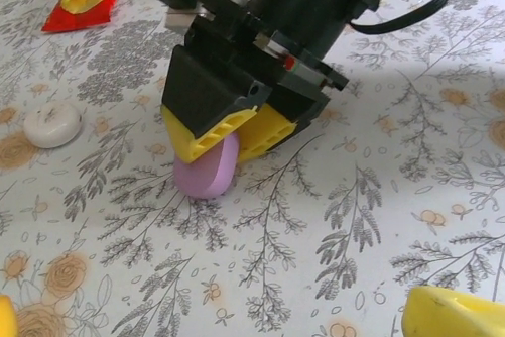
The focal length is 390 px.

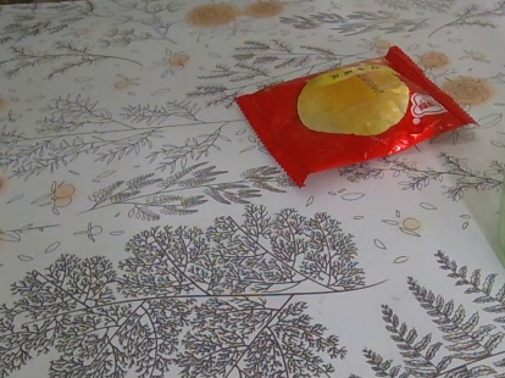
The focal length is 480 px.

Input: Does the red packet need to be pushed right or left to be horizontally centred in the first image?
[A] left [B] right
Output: B
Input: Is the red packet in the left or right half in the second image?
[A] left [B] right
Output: B
